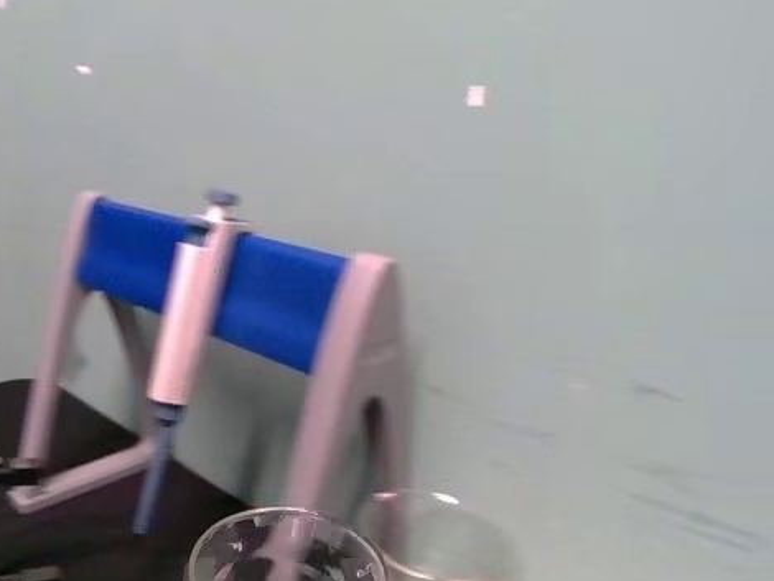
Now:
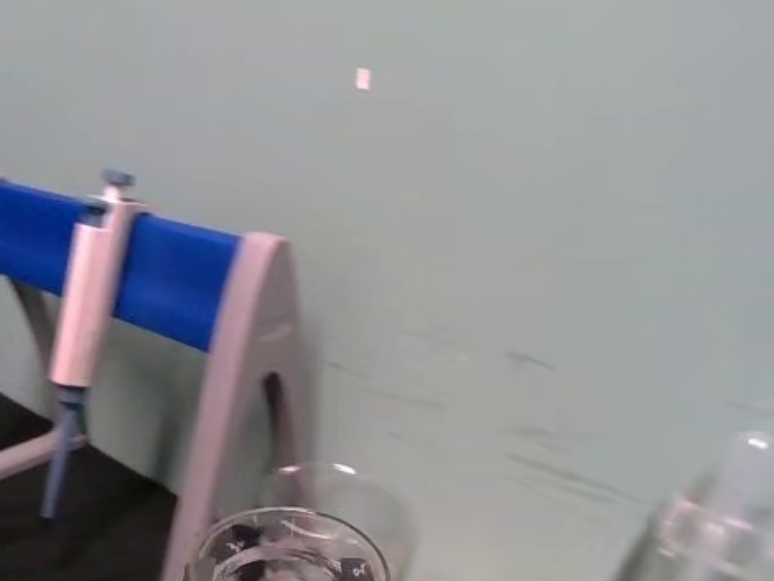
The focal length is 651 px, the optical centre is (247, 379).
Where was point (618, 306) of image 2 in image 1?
[763, 337]
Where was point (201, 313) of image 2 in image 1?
[304, 334]
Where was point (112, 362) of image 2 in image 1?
[206, 381]
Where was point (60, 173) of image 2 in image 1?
[156, 192]
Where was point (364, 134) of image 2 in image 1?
[476, 152]
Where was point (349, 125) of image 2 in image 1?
[460, 144]
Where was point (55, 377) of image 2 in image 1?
[153, 394]
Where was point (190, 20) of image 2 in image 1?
[294, 40]
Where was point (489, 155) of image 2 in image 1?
[616, 174]
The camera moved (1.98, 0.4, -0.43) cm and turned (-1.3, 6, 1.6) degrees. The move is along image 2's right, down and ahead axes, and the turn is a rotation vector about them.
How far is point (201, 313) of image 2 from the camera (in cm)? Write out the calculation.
Same point in image 1: (304, 334)
Lens distortion: small
With the camera's turn undone = (304, 334) rotated by (1.3, -6, -1.6) degrees = (234, 319)
Shift in x = 234 - 201 = 33 px
Pixels from centre = 234 - 247 = -13 px
Depth = (focal length * move right - pixels from centre * move ahead) / shift = (651 * 1.98 - (-13) * (-0.43)) / 33 = (1288.98 - 5.59) / 33 = 1283.39 / 33 = 38.9 cm
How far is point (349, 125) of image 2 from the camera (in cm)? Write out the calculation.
Same point in image 1: (460, 144)
Lens distortion: small
With the camera's turn undone = (460, 144) rotated by (1.3, -6, -1.6) degrees = (382, 129)
Shift in x = 382 - 349 = 33 px
Pixels from centre = 382 - 247 = 135 px
Depth = (focal length * move right - pixels from centre * move ahead) / shift = (651 * 1.98 - 135 * (-0.43)) / 33 = (1288.98 - (-58.05)) / 33 = 1347.03 / 33 = 40.8 cm
